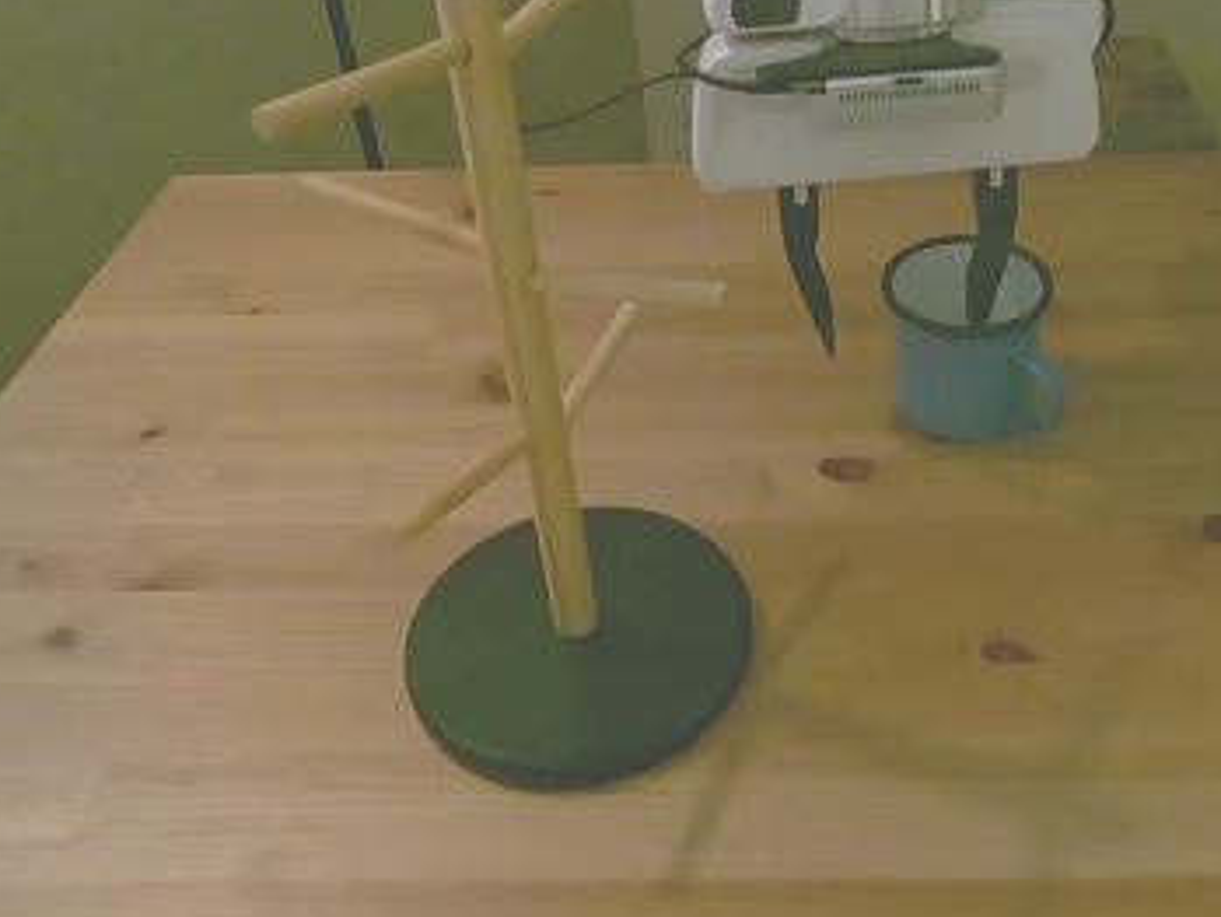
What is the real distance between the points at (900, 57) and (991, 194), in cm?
9.2
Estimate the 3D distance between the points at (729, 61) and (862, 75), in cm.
6.5
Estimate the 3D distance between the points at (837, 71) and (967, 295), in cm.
13.9
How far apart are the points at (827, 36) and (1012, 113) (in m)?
0.098
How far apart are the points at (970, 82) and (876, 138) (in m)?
0.052
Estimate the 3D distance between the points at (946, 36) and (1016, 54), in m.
0.036
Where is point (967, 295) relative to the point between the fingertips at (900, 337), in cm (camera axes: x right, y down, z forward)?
3.3, -2.2, -1.5
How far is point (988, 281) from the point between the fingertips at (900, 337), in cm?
5.6
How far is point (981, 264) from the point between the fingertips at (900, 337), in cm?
6.0
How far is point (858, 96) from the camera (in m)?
0.654
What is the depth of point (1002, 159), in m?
0.678
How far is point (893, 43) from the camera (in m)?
0.632
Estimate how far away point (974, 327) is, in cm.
71.0
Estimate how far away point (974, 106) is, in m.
0.659
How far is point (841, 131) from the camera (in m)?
0.660
